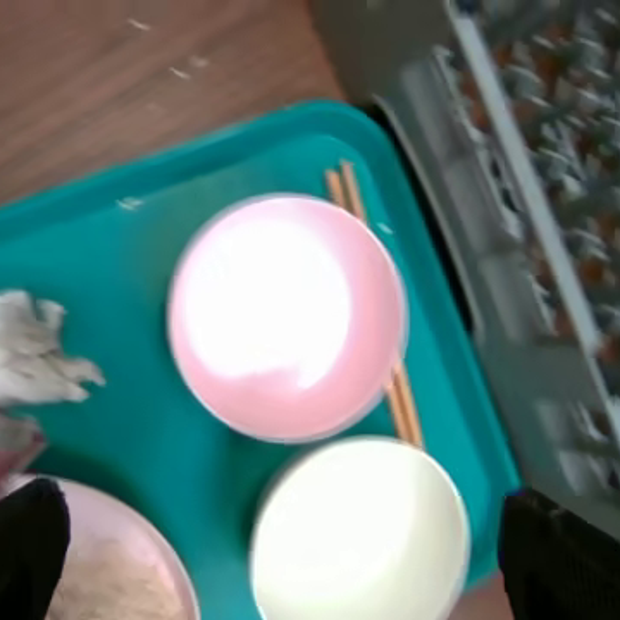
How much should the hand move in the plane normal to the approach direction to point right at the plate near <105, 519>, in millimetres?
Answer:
left 92 millimetres, down 151 millimetres
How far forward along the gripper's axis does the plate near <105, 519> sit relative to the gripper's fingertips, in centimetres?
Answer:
14.1 centimetres
